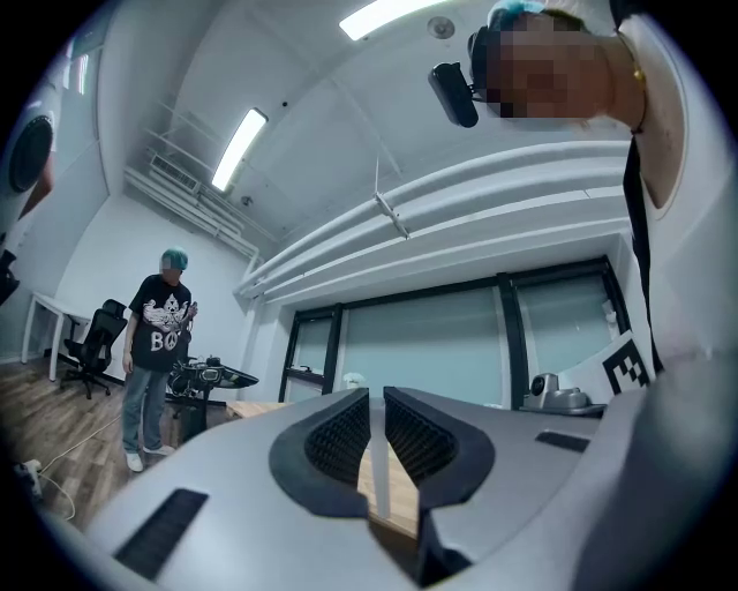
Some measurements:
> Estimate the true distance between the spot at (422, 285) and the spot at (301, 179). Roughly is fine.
That's roughly 2.1 meters.
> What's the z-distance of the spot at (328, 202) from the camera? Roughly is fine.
The spot at (328, 202) sits about 2.3 meters away.
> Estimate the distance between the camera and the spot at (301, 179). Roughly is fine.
I'd estimate 2.0 meters.
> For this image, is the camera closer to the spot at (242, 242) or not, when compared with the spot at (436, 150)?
No.
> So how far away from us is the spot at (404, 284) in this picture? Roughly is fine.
That's 1.5 meters.
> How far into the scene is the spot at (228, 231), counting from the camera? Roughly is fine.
Looks like 2.2 meters.
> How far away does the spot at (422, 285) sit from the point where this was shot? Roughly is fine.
Somewhere near 1.4 meters.
